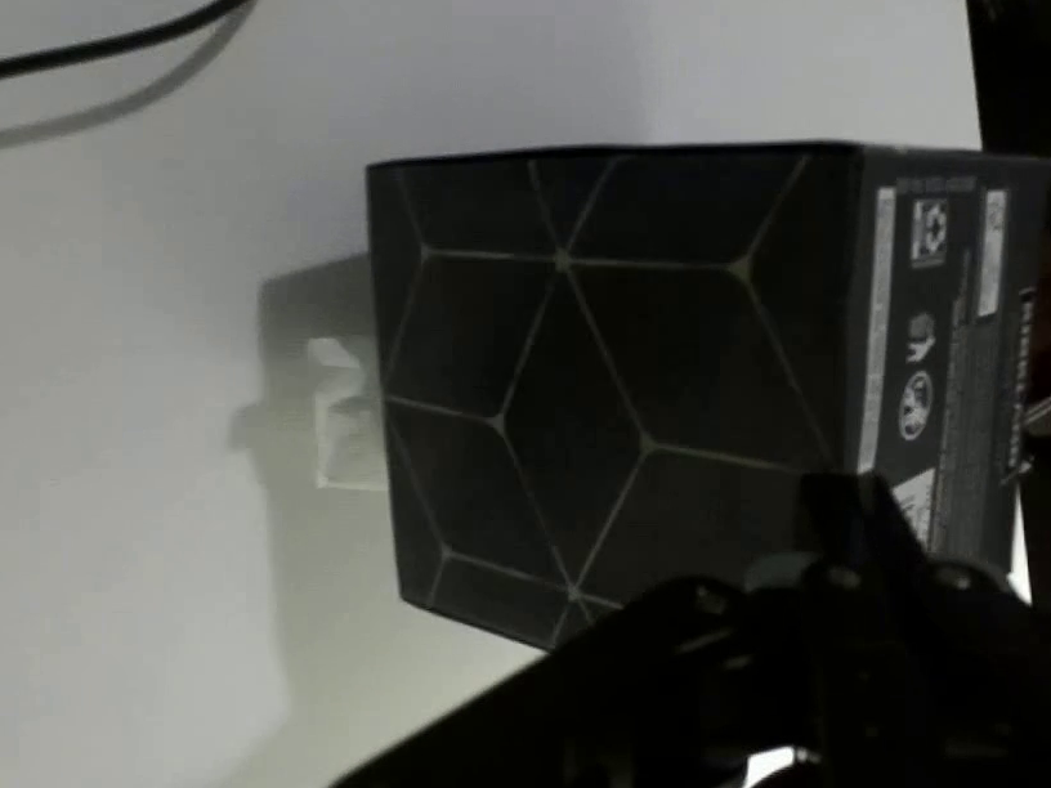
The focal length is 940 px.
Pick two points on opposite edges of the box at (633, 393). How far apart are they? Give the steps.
Actual size: about 16.0 cm
Endpoints: (383, 409), (1026, 370)
Size in pixels = sqrt((1026 - 383)^2 + (409 - 370)^2) = 644 px
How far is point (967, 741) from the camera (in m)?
0.104
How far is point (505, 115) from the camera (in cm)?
28.2
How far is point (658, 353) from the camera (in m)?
0.186
